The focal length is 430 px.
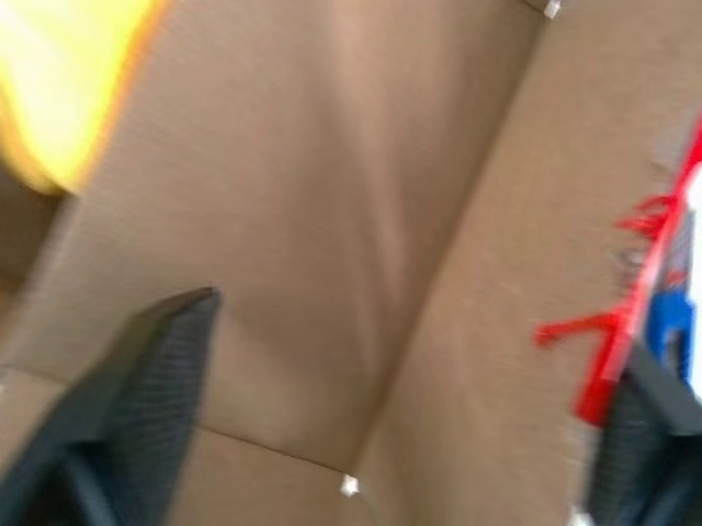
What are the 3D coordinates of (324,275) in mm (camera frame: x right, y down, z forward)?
(-6, 4, 123)

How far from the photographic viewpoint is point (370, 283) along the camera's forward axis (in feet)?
0.42

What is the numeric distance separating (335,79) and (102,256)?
2.86 inches

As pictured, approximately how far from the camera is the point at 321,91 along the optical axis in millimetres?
113

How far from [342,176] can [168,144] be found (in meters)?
0.04

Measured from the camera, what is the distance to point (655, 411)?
6.2 cm

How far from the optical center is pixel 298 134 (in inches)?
4.46

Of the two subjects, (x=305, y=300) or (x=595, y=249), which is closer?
(x=595, y=249)

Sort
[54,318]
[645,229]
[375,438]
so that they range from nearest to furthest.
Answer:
1. [645,229]
2. [54,318]
3. [375,438]

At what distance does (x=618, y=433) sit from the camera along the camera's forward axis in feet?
0.22

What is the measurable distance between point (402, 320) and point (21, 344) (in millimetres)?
98

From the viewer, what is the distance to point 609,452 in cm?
6.8

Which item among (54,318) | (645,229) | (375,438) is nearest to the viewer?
(645,229)

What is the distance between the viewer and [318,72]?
0.11 m

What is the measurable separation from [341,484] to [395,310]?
0.187ft

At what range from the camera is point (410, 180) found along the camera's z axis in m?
0.13

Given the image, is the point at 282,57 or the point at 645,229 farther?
the point at 282,57

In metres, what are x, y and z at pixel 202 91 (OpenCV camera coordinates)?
(-0.034, -0.041, 0.103)

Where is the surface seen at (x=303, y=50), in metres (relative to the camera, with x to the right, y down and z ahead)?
(-0.010, -0.053, 0.109)

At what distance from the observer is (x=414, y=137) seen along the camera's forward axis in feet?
0.41

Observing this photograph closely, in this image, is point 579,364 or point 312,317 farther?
point 312,317

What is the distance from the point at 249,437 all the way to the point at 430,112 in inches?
4.23

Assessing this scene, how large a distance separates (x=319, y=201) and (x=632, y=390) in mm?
82
